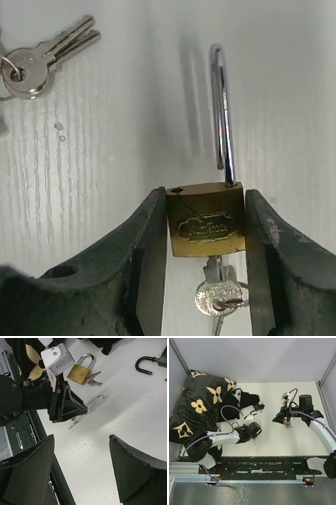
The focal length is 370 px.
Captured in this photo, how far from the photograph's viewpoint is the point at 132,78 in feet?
0.54

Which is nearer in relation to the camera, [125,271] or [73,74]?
[125,271]

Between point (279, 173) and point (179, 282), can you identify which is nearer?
point (179, 282)

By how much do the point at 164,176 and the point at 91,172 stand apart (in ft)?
0.11

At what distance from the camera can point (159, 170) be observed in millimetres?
174

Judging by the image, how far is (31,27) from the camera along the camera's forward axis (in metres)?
0.16

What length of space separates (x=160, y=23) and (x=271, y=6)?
52mm

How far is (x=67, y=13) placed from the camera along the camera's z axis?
0.16 meters

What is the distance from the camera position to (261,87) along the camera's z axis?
0.17 metres

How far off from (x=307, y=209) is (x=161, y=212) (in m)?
0.09

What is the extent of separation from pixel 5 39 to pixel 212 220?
4.44 inches

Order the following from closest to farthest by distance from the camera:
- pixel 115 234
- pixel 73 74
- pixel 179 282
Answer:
pixel 179 282 < pixel 115 234 < pixel 73 74

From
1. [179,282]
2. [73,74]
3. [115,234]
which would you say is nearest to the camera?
[179,282]

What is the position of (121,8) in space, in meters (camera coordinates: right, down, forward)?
(-0.020, -0.068, 0.161)

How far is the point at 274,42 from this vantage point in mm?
167

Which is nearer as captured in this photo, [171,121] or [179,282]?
[179,282]

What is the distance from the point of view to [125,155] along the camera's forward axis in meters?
0.17

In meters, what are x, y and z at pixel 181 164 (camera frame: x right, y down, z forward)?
(0.007, -0.002, 0.174)

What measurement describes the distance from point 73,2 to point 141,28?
3.0 cm

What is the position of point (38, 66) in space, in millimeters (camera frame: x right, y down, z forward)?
(-53, -42, 159)

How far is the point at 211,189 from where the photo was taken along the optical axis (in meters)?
0.14

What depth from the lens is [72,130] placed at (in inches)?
6.63
